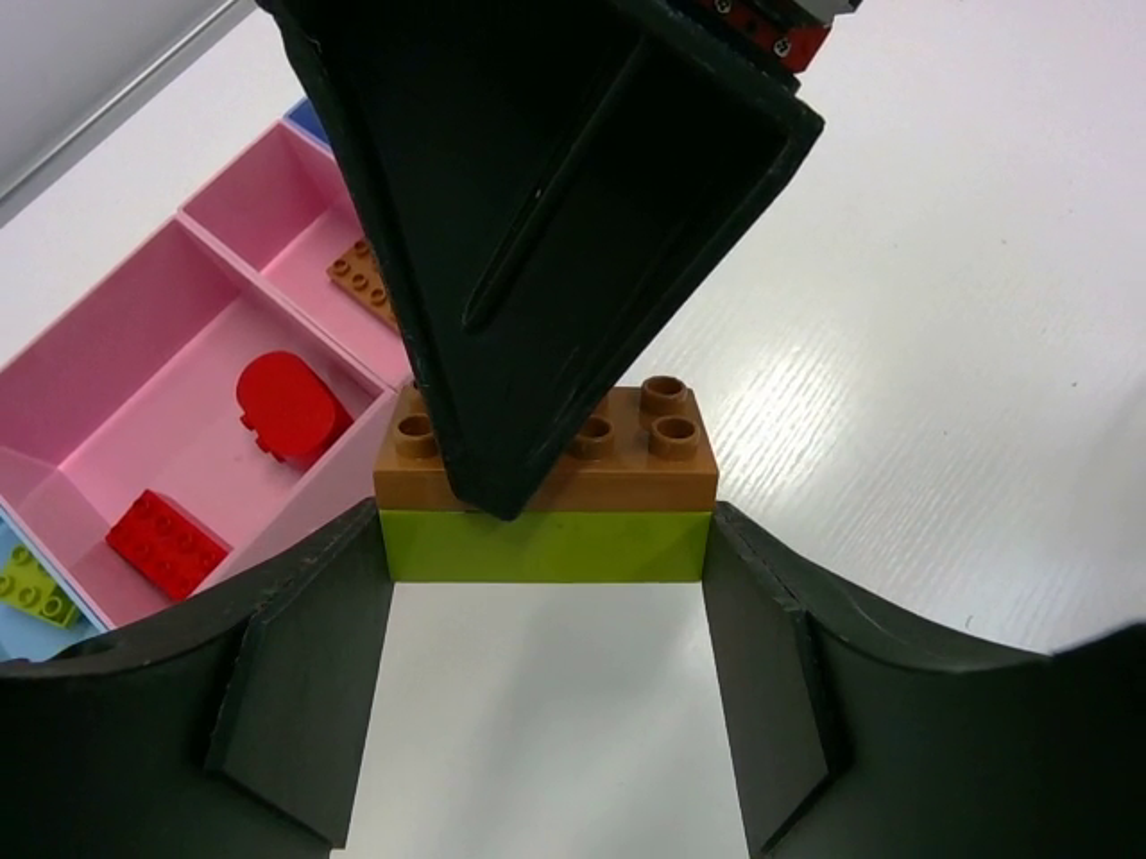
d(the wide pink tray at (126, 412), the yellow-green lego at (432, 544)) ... 0.346 m
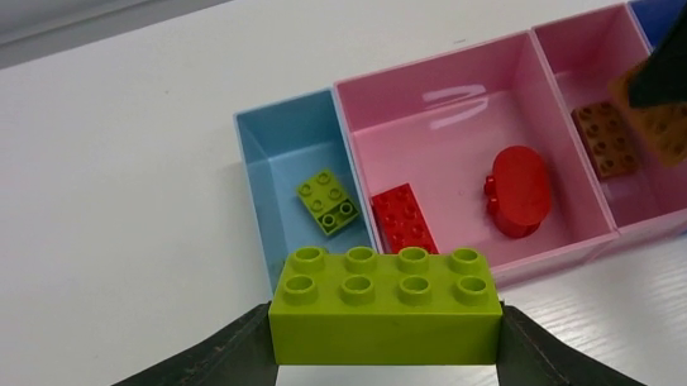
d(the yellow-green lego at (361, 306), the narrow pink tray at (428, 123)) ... 0.309 m
